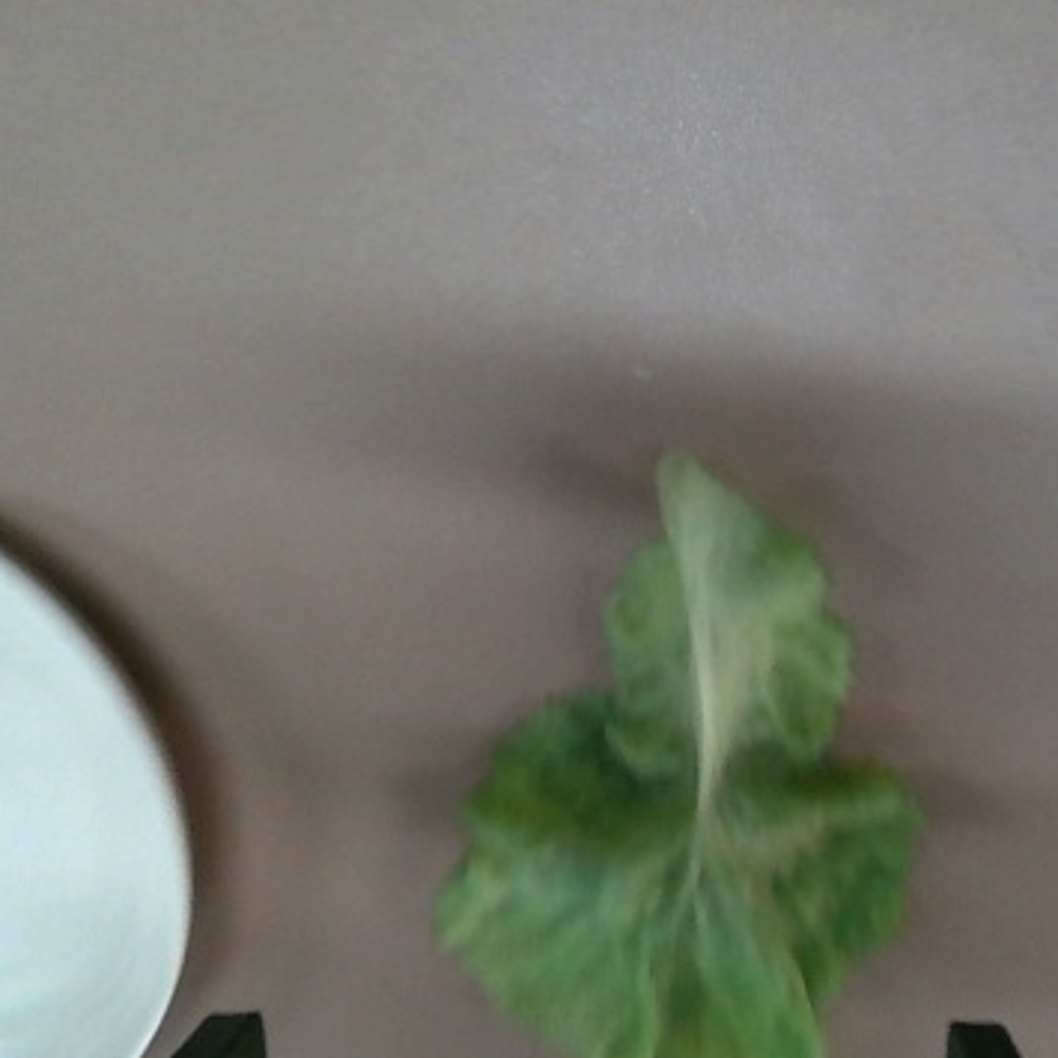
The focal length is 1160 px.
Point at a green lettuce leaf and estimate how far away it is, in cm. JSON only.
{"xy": [675, 880], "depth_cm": 28.7}
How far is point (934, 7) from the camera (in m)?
0.25
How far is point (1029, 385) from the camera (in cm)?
26.8
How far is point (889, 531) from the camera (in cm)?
28.0
